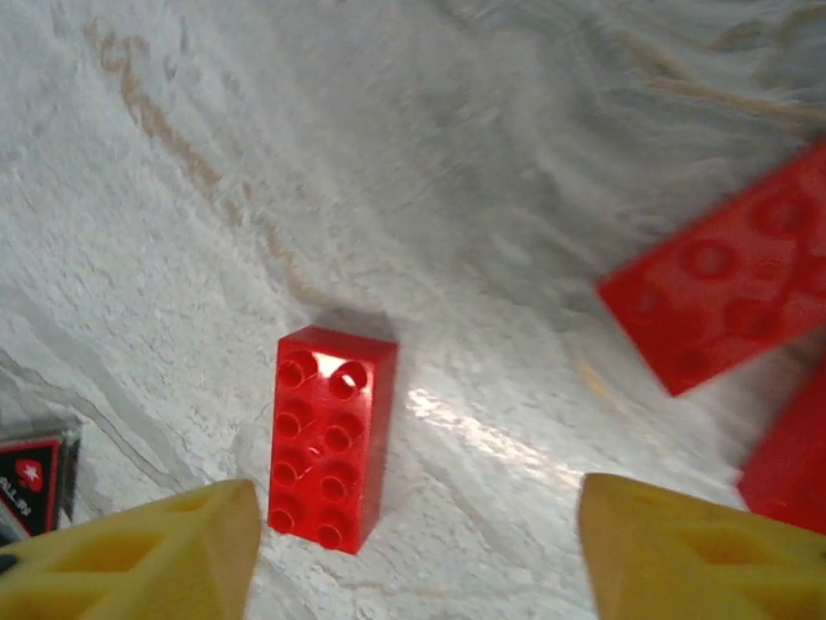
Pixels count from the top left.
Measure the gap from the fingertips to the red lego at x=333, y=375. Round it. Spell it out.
two inches
